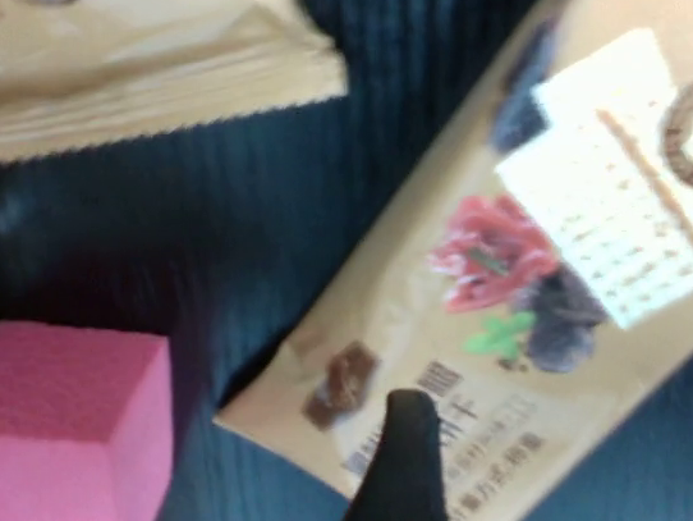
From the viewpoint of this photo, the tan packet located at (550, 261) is 11.7 centimetres away.
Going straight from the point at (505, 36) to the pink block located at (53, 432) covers 9.9 centimetres.
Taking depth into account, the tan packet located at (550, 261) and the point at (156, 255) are 7.9 centimetres apart.
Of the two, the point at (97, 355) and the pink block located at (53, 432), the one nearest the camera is the pink block located at (53, 432).
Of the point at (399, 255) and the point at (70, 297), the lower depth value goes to the point at (399, 255).
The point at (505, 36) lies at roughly 12.9 centimetres from the camera.
